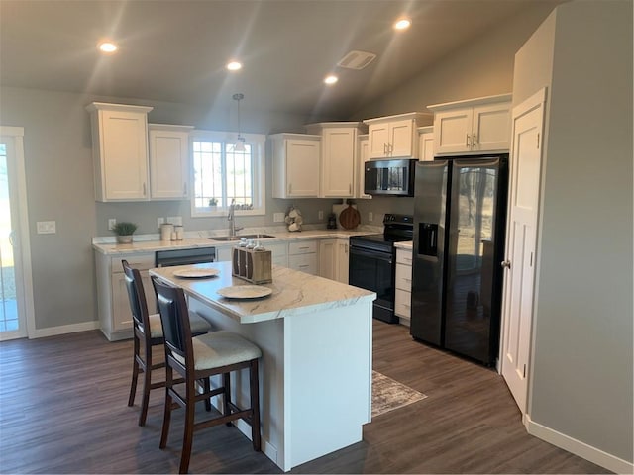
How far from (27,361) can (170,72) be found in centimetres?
290

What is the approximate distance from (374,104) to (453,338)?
3.30 metres

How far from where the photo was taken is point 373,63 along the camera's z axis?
16.3ft

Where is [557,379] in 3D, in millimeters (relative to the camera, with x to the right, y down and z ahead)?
(1414, 837, 2736)

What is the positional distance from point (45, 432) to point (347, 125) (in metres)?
4.44

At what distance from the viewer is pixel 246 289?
269 centimetres

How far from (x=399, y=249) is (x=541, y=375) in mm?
2284

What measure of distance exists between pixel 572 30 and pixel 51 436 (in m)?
3.85

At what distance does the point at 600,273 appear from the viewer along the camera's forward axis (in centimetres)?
252

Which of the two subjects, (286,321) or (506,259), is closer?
(286,321)

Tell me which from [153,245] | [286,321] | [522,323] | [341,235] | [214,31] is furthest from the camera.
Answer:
[341,235]

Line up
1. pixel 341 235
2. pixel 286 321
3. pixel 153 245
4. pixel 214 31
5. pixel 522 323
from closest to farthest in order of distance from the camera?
pixel 286 321, pixel 522 323, pixel 214 31, pixel 153 245, pixel 341 235

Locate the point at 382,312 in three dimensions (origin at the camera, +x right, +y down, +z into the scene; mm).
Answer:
(743, 843, 5242)

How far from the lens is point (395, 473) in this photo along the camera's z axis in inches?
97.7

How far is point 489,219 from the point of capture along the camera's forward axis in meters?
3.75

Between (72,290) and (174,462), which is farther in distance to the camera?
(72,290)

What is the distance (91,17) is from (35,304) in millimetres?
2840

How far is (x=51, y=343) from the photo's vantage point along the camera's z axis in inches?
177

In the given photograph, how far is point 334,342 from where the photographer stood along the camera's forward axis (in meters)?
2.59

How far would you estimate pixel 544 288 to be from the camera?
2.77 m

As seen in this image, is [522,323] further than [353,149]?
No

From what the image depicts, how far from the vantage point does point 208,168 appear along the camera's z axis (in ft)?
18.4

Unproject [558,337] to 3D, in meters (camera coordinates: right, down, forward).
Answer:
(1.41, 0.59, 2.71)
